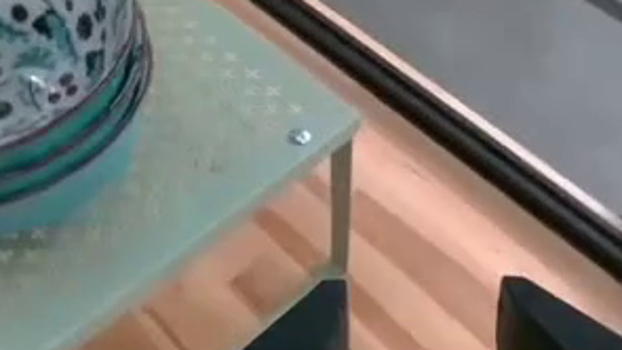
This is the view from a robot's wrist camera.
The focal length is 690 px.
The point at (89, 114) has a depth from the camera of 8.6in.
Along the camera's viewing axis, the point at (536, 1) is 78.5in out.
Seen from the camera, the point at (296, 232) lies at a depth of 18.1in.
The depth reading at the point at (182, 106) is 12.8in.
